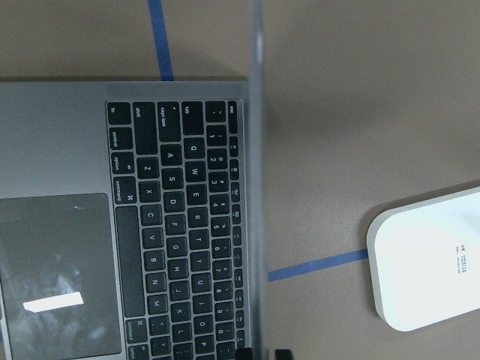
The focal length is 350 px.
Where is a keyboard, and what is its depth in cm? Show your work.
Position in the image: (175, 154)
Edges: (116, 231), (245, 228)
Span in the image = sqrt((245 - 116)^2 + (231 - 228)^2) = 129 px
Real span: about 10.7 cm
Depth = focal length * real span / span in the image = 350 * 10.7 / 129 = 29.0 cm
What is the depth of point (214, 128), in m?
0.29
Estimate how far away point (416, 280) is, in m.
0.33
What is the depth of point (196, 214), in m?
0.29
